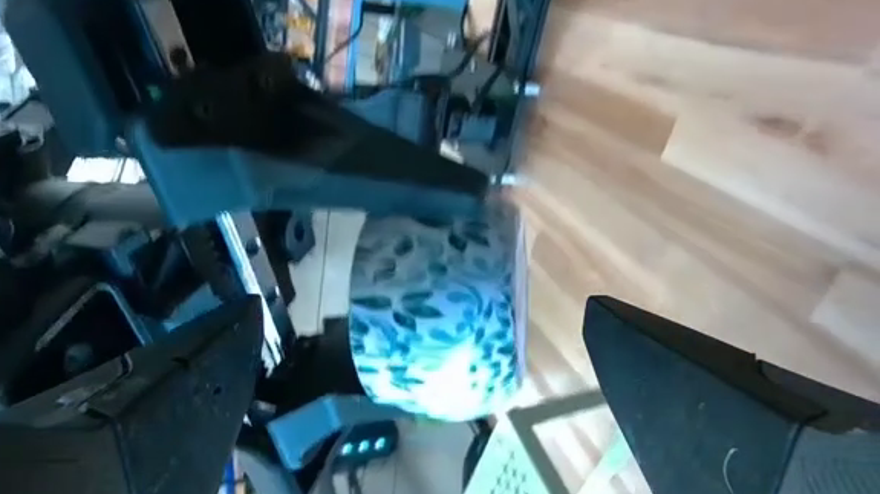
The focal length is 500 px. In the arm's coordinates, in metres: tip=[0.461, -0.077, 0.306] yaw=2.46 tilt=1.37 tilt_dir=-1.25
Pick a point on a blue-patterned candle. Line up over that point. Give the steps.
Blue-patterned candle: pixel (435, 315)
Spot straight below the gripper: (439, 321)
Offset right in the picture ≈ 0.000 m
Offset up in the picture ≈ 0.001 m
Picture right, in the arm's axes = (cos(yaw), sin(yaw)) = (cos(2.46), sin(2.46)) = (-0.777, 0.630)
Picture up, in the arm's axes = (-sin(yaw), cos(yaw)) = (-0.630, -0.777)
Move = offset right × picture right + offset up × picture up = 0.000 × (-0.777, 0.630) + 0.001 × (-0.630, -0.777) = (-0.001, -0.001) m
Target = tip + move = (0.461, -0.077) + (-0.001, -0.001) = (0.460, -0.078) m
Distance to move = √((-0.001)² + (-0.001)²) = 0.001 m
Lined up already (within 0.02 m)? 0.001 < 0.02, so yes
